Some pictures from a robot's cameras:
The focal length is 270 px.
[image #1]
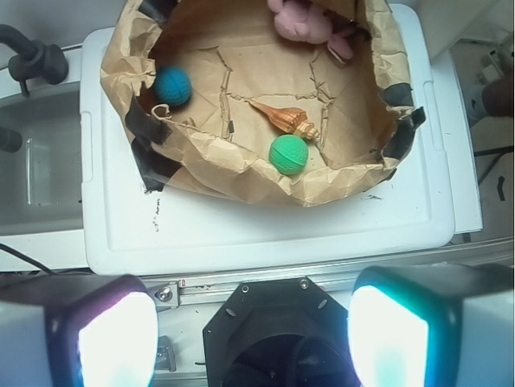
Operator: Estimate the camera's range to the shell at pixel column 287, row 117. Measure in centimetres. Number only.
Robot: 27.3
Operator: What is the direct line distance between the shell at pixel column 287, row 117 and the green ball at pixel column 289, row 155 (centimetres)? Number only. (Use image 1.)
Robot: 4.5
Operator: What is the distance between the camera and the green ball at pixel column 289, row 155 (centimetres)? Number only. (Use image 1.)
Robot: 25.8
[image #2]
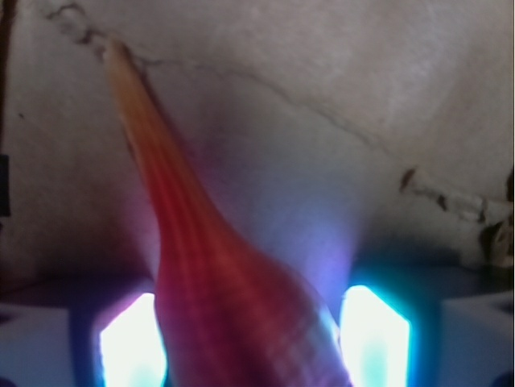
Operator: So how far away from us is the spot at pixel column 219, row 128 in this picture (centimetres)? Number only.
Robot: 6.0
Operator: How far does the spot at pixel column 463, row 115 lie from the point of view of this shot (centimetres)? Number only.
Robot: 6.0
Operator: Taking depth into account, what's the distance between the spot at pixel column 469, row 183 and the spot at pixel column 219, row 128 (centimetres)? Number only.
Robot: 6.7
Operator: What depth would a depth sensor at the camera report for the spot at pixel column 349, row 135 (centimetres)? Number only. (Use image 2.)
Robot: 6.2
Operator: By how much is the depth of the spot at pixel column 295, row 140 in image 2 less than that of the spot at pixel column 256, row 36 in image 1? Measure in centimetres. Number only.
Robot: 24.3
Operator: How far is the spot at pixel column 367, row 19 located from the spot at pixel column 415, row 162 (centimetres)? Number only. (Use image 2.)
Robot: 3.6
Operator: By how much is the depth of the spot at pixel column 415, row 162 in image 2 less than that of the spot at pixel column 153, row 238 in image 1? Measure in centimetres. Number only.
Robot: 22.6
